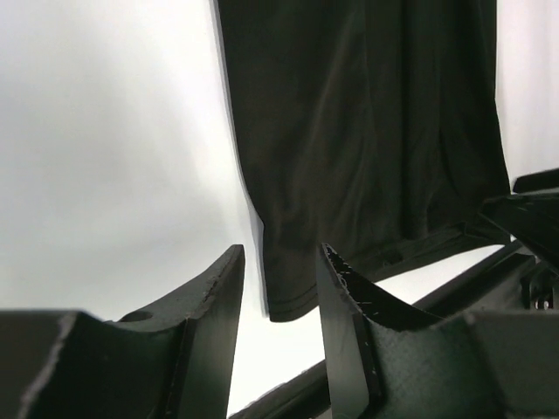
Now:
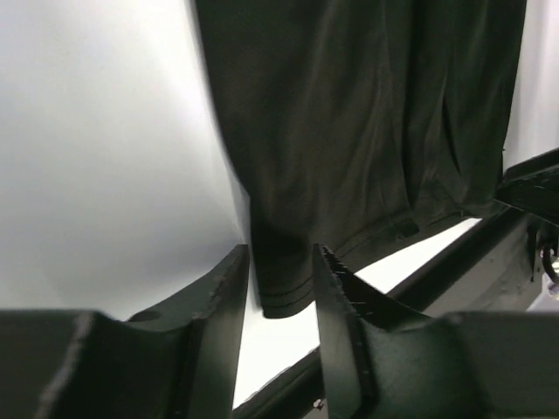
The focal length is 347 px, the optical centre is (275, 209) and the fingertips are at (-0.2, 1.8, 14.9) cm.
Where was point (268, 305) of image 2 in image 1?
[274, 311]
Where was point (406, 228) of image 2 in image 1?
[392, 257]
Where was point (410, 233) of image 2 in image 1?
[395, 261]
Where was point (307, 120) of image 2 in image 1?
[307, 171]
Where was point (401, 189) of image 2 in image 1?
[387, 225]
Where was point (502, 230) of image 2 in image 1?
[493, 279]
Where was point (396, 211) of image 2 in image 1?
[383, 242]
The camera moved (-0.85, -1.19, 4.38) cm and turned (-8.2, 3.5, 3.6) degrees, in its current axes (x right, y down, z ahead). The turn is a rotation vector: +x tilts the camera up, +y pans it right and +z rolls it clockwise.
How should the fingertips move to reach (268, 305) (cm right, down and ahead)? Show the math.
Match in image 1: (274, 311)
Lens distortion: small
With the camera's turn undone = (274, 311) rotated by (8.2, -3.5, -3.6) degrees = (258, 260)
Disparity in y = 260 - 305 = -45 px
Pixels from centre = 260 - 209 = 51 px
Depth = (focal length · move down - pixels from centre · move ahead) / disparity = (347 · (-1.19) - 51 · 4.38) / (-45) = (-412.93 - 223.38) / (-45) = -636.31 / (-45) = 14.1 cm
Right of the camera = (x - centre x) · depth / focal length = (268 - 275) · 14.1 / 347 = -0.3 cm
Down from the camera = (y - centre y) · depth / focal length = (305 - 209) · 14.1 / 347 = 3.9 cm
Offset = (right, down, depth) - fingertips = (-0.3, 3.9, 14.1) - (-0.2, 1.8, 14.9) = (-0.1, 2.1, -0.8) cm
Between the fingers? yes
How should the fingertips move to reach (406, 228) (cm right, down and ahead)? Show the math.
Match in image 1: (392, 257)
Lens distortion: small
With the camera's turn undone = (392, 257) rotated by (8.2, -3.5, -3.6) degrees = (369, 200)
Disparity in x = 369 - 406 = -37 px
Pixels from centre = 369 - 275 = 94 px
Depth = (focal length · move right - pixels from centre · move ahead) / disparity = (347 · (-0.85) - 94 · 4.38) / (-37) = (-294.95 - 411.72) / (-37) = -706.67 / (-37) = 19.1 cm
Right of the camera = (x - centre x) · depth / focal length = (406 - 275) · 19.1 / 347 = 7.2 cm
Down from the camera = (y - centre y) · depth / focal length = (228 - 209) · 19.1 / 347 = 1.0 cm
Offset = (right, down, depth) - fingertips = (7.2, 1.0, 19.1) - (-0.2, 1.8, 14.9) = (7.4, -0.8, 4.2) cm
Between the fingers? no
